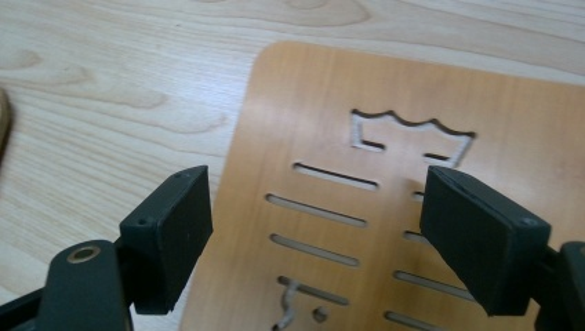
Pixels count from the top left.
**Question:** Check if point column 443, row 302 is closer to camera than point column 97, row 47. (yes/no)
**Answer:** Yes.

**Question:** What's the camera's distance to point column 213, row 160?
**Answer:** 5.3 inches.

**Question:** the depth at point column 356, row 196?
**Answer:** 4.7 inches.

